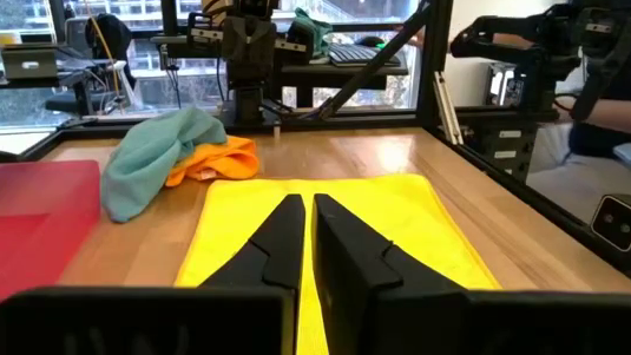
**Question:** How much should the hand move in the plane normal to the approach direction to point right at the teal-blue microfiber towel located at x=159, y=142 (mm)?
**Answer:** It's 167 millimeters to the left and 116 millimeters down.

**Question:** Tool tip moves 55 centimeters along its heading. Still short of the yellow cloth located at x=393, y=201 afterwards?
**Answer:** No.

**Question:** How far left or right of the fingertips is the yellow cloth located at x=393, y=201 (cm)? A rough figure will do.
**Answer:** Probably 14 centimeters to the right.

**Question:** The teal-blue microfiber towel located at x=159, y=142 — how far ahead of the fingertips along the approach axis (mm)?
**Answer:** Approx. 391 millimeters.

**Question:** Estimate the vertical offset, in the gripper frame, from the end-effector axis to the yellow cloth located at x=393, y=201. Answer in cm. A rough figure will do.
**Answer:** The gripper's vertical error to the yellow cloth located at x=393, y=201, expressed in its own frame, is 18 centimeters down.

